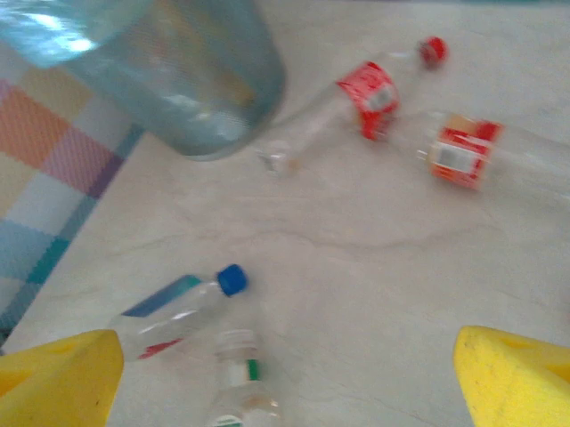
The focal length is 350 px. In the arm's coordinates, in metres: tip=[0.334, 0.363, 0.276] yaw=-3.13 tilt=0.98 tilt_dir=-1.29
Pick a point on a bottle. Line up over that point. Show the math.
Bottle: pixel (165, 318)
Spot straight below the gripper: (392, 377)
Error right in the image ≈ -0.221 m
Error up in the image ≈ 0.060 m
Image right, in the arm's axes = (cos(yaw), sin(yaw)) = (cos(-3.13), sin(-3.13)) = (-1.000, -0.012)
Image up, in the arm's axes = (-sin(yaw), cos(yaw)) = (0.012, -1.000)
Move = error right × image right + error up × image up = -0.221 × (-1.000, -0.012) + 0.060 × (0.012, -1.000) = (0.222, -0.057) m
Goal = tip + move = (0.334, 0.363) + (0.222, -0.057) = (0.556, 0.306) m
Length of the move = √(0.222² + (-0.057)²) = 0.229 m
Lined up before moving (within 0.02 m)? 0.229 ≥ 0.02, so no
